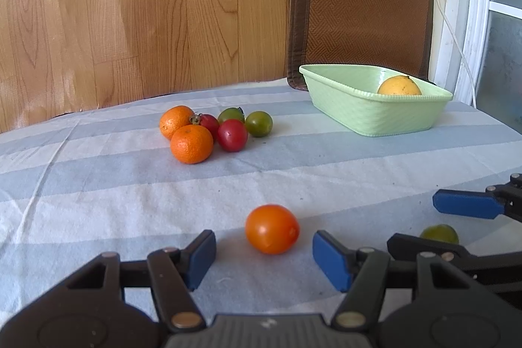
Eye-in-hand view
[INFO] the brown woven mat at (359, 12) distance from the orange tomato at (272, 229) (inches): 20
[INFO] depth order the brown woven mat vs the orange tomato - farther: brown woven mat
